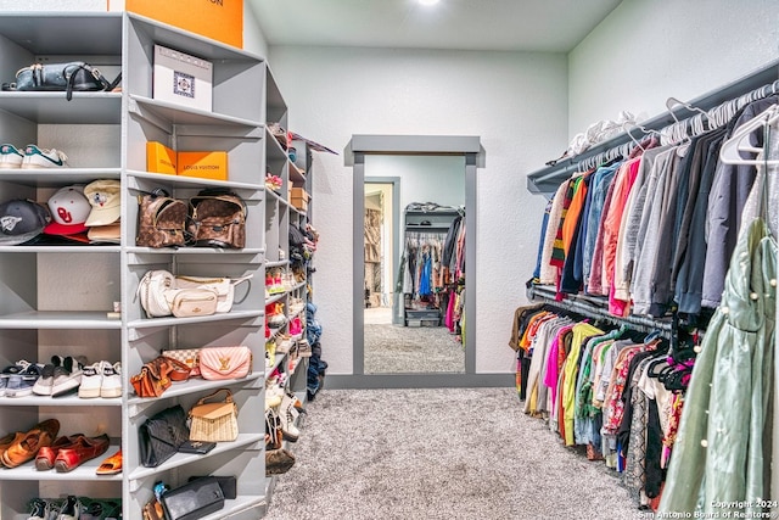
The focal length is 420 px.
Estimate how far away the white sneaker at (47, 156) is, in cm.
159.7
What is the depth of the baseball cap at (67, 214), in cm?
166.4
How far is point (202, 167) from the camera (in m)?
1.843
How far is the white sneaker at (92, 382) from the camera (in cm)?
158.3
